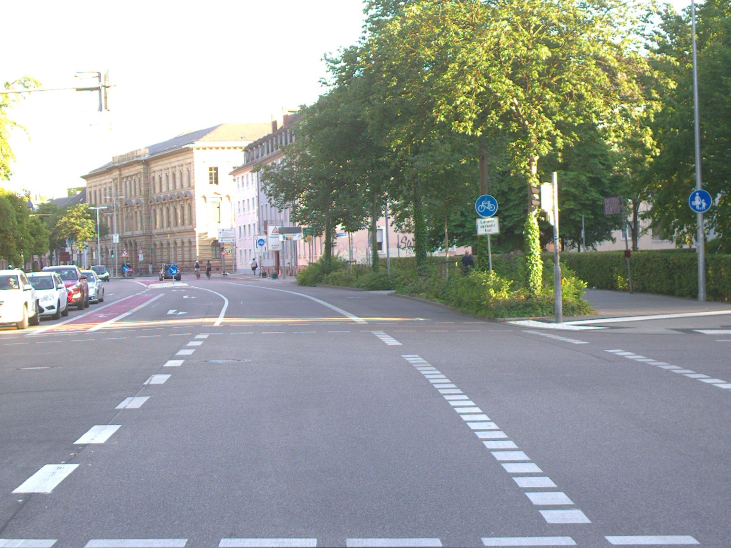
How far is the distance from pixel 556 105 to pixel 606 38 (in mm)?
1926

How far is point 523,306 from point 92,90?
1122cm

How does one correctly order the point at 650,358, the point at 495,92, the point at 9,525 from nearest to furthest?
1. the point at 9,525
2. the point at 650,358
3. the point at 495,92

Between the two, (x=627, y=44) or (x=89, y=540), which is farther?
(x=627, y=44)

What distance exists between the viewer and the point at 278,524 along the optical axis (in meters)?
9.08

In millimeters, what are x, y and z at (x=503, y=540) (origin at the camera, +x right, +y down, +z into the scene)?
(747, 1436, 8485)

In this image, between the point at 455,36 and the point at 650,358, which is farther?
the point at 455,36

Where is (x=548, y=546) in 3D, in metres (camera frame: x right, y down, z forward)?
(0.97, 1.44, 8.37)

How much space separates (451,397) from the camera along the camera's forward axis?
55.2 feet

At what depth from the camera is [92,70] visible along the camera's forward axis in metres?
34.9

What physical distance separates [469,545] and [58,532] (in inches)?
91.9

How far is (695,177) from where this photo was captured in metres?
46.4

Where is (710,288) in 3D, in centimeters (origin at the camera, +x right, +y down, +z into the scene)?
(951, 40, 4327)

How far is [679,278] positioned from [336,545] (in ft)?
127

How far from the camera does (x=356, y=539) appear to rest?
28.3 ft

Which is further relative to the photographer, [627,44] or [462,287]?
[462,287]

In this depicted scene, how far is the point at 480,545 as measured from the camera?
8383 mm

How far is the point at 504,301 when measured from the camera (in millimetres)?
39313

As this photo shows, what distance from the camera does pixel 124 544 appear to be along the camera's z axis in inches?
331

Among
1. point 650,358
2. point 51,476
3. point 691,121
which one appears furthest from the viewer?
point 691,121

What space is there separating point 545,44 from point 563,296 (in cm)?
596

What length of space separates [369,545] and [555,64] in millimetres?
28387

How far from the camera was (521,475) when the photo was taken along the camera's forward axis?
1105 centimetres
